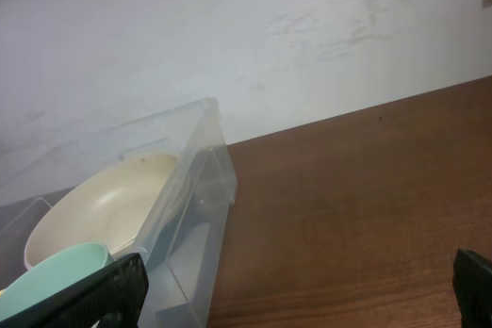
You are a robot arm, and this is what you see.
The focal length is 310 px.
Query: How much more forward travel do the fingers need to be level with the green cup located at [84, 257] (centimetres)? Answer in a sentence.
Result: In the gripper's forward direction, the gap from the tips to the green cup located at [84, 257] measures 9.8 centimetres.
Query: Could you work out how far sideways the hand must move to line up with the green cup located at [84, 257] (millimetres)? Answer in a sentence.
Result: The horizontal offset in the image from the tool tip to the green cup located at [84, 257] is 152 millimetres left.
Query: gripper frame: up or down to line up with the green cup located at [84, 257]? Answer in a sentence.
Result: In the gripper's frame, pointing straight at the green cup located at [84, 257] requires the gripper to move down.
